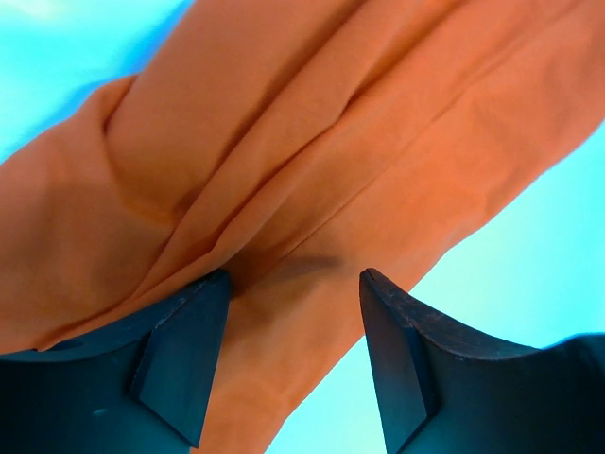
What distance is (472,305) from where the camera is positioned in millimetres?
248

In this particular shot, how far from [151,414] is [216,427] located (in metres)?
0.085

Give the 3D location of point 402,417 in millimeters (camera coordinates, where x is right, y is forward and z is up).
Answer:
(23, 89, -45)

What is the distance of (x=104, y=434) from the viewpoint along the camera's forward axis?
0.223 feet

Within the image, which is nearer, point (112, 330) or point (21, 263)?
point (112, 330)

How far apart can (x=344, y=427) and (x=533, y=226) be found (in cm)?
18.1

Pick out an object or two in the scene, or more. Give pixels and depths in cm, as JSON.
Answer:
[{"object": "orange cloth", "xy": [283, 142], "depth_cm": 13.0}]

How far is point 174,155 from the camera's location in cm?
11.6

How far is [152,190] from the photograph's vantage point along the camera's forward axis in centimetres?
11.9

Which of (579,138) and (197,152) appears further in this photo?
(579,138)

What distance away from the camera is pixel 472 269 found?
0.231 meters

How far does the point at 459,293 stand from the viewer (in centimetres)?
23.6

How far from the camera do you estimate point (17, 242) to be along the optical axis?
107mm

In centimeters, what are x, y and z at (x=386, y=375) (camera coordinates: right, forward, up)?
(2.3, 10.6, -4.1)

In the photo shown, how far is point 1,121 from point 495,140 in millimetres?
196

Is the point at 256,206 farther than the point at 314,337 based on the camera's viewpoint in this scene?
No

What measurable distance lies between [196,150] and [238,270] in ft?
0.161

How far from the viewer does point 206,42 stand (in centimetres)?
11.4
